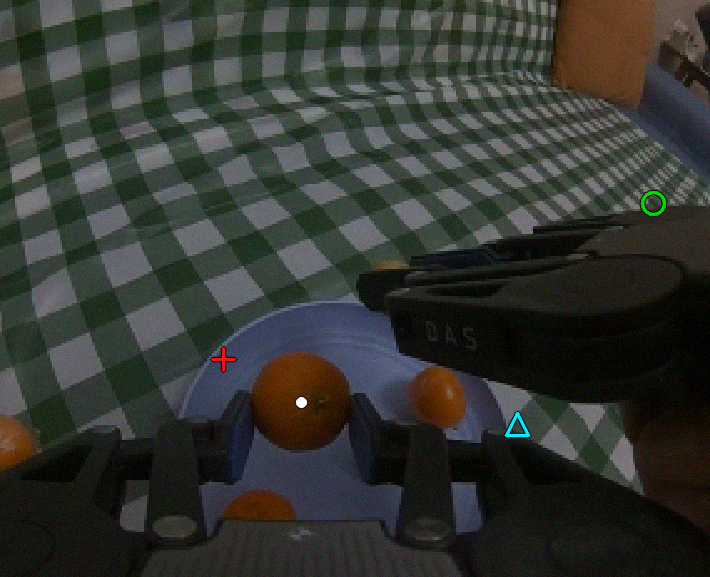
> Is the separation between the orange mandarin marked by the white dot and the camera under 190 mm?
yes
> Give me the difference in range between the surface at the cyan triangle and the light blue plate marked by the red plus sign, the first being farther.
43 mm
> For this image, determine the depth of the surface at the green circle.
611 mm
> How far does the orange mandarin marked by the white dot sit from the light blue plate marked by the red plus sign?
120 mm
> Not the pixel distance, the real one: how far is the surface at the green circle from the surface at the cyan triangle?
583 mm
